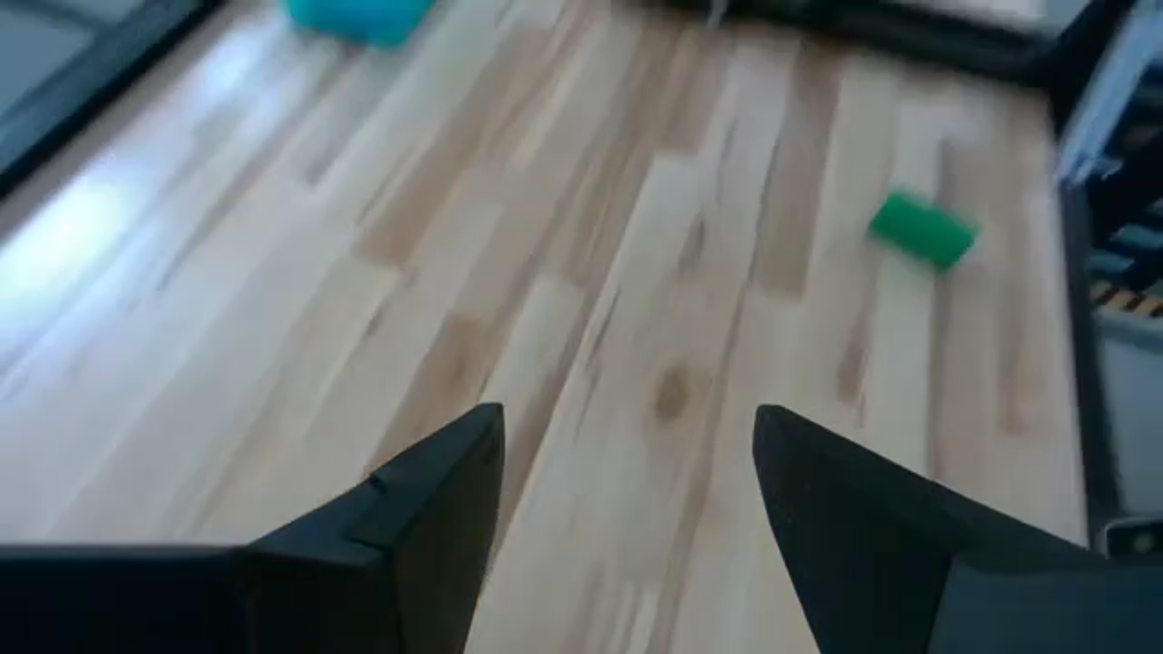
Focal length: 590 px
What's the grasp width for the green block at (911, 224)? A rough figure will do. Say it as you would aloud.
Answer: thirty-five millimetres
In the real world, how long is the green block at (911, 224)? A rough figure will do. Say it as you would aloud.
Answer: sixty-four millimetres
